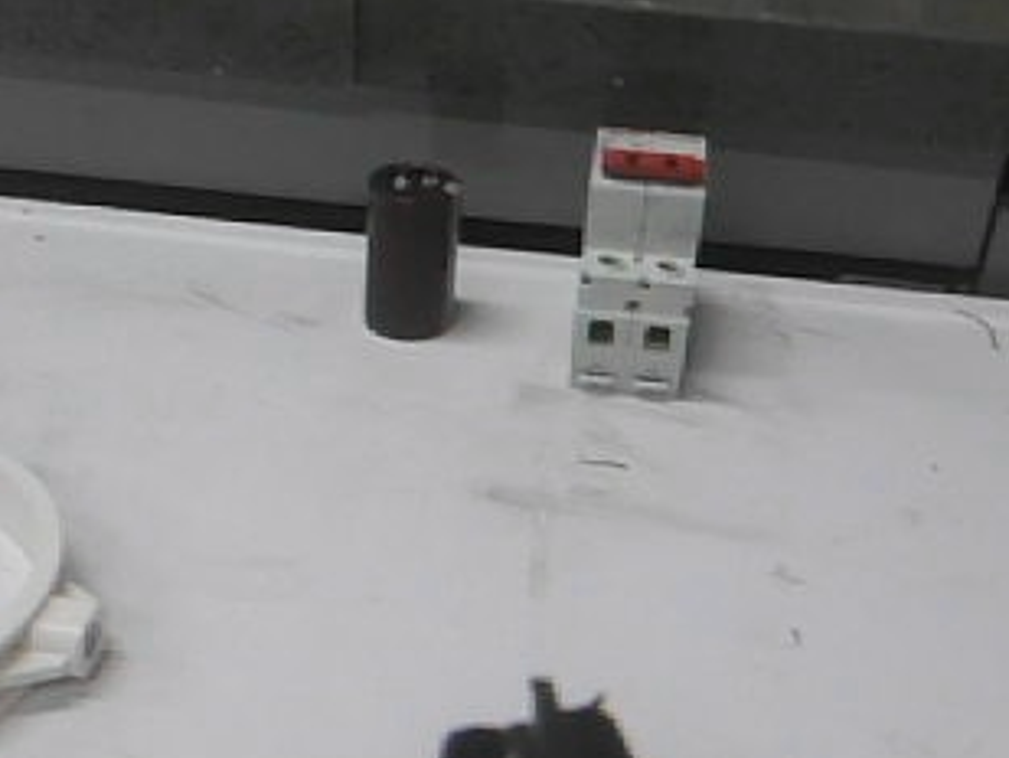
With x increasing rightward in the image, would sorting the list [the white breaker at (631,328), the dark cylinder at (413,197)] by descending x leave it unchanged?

Yes.

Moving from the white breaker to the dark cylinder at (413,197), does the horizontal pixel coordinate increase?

No.

